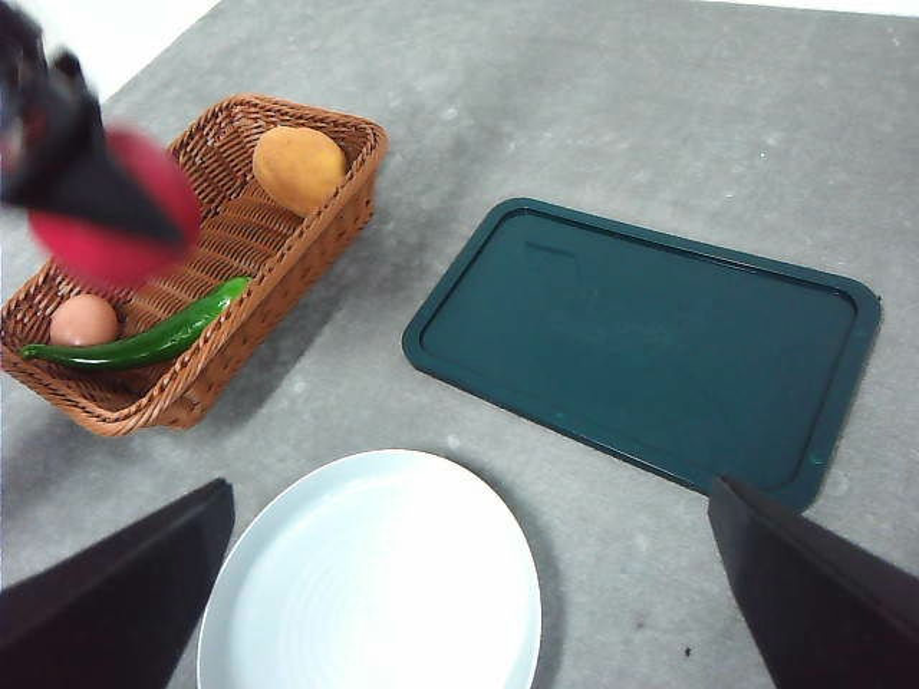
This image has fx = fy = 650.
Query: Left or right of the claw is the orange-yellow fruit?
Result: left
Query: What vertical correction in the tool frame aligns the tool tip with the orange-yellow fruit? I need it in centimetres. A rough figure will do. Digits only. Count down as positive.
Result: -2
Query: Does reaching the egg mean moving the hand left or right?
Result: left
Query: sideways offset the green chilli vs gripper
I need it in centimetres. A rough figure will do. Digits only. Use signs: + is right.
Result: -23
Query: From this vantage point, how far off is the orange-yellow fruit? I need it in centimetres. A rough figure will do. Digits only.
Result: 48
